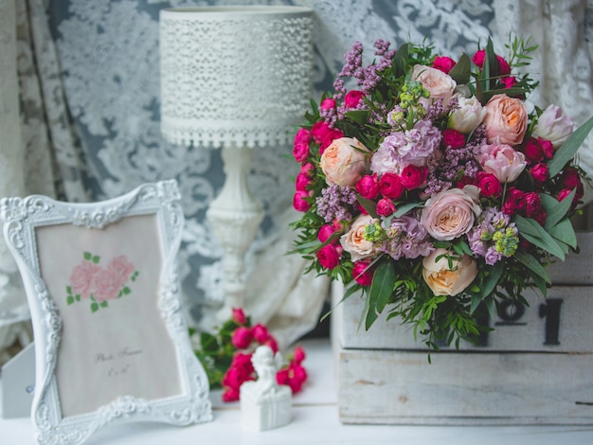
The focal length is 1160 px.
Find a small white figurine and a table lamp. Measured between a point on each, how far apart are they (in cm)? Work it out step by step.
Small white figurine: pixel (265, 394), depth ~ 140.2 cm
Table lamp: pixel (234, 105), depth ~ 143.9 cm
Difference in the image plane ~ 35.6 cm
Depth difference = 143.9 - 140.2 = 3.7 cm
Straight-line distance = sqrt(difference in the image plane**2 + depth difference**2) = sqrt(35.6**2 + 3.7**2) = 35.8 cm
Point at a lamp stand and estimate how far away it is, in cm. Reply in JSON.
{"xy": [234, 224], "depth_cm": 154.8}
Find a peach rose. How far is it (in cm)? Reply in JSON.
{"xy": [451, 212], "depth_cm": 121.3}
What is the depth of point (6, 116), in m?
1.461
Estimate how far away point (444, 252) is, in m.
1.229
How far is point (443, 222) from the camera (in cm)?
121.9
